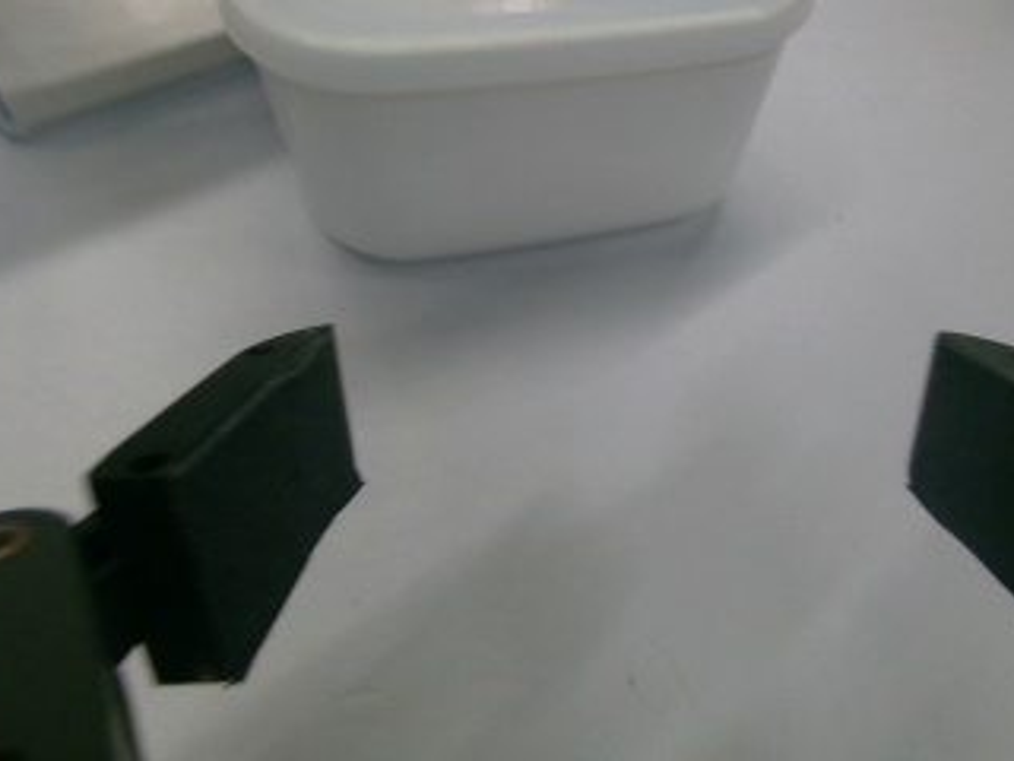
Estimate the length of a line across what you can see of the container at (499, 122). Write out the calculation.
Actual size ~ 10.8 cm
Edges: (280, 130), (749, 130)
Size in the image = 749 - 280 = 469 px
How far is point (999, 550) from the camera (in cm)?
8.1
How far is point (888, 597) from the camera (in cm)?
13.9
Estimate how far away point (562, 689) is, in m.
0.124
